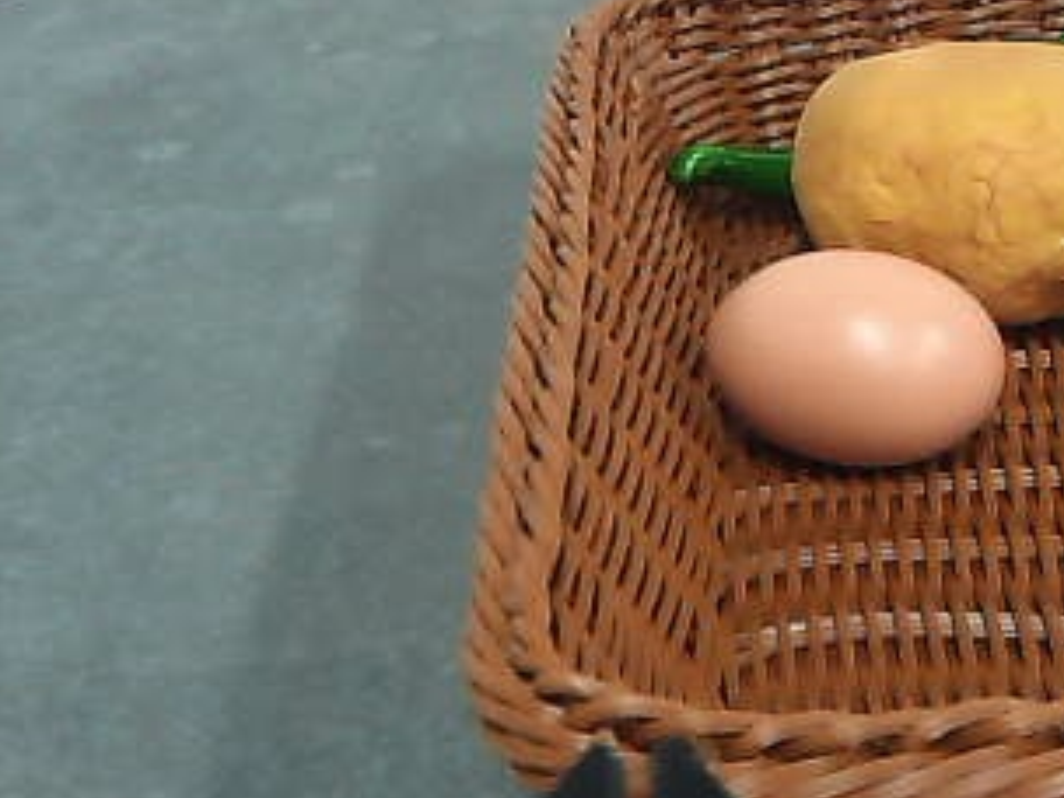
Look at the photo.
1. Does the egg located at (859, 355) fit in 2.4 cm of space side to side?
No
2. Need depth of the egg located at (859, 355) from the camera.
30.5 cm
